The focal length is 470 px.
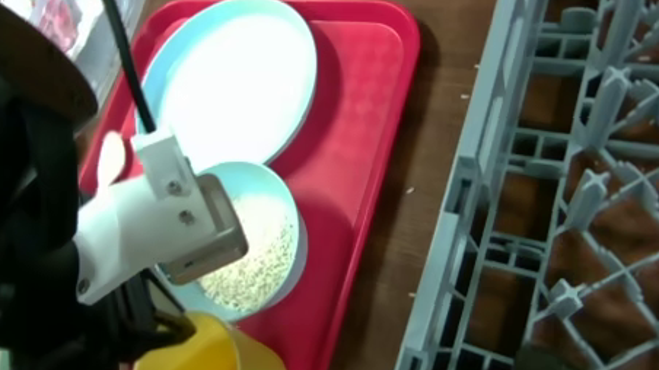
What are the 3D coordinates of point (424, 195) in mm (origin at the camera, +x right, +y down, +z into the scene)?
(67, 8, 341)

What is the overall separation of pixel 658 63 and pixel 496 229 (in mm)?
141

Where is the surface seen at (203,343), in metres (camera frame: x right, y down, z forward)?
(-0.083, 0.103, 0.302)

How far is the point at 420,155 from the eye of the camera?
351 millimetres

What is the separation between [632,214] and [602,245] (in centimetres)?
2.4

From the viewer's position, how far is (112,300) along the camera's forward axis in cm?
20.9

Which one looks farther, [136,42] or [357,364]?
[136,42]

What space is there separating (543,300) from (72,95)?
263 millimetres

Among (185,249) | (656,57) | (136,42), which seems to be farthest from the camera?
(136,42)

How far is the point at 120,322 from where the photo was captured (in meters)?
0.205

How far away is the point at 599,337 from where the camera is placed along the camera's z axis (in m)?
0.275

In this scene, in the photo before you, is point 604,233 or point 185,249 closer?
point 185,249

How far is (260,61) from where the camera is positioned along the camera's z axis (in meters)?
0.424

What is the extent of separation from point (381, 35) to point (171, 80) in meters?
0.210

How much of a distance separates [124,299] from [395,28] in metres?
0.289

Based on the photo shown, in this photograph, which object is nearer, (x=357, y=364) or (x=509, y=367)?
(x=509, y=367)

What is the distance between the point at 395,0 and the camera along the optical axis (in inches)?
15.77

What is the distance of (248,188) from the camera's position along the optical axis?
37.5 centimetres

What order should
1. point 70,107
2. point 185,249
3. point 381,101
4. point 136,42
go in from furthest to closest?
1. point 136,42
2. point 381,101
3. point 185,249
4. point 70,107

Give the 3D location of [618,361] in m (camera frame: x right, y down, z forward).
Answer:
(0.157, 0.096, 0.263)

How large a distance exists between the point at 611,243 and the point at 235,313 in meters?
0.250

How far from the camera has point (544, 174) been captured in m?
0.303

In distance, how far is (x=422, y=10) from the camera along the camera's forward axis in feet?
1.273
